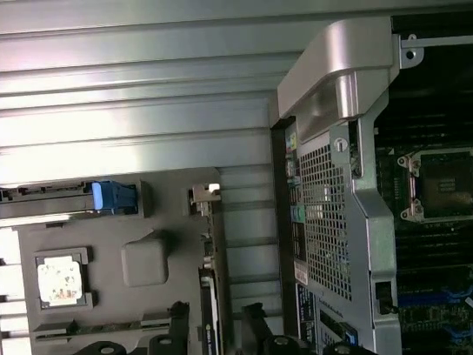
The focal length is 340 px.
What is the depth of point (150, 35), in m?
0.368
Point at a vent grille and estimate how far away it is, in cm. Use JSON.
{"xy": [323, 177], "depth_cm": 26.5}
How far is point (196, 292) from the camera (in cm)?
37.2
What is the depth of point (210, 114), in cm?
37.1
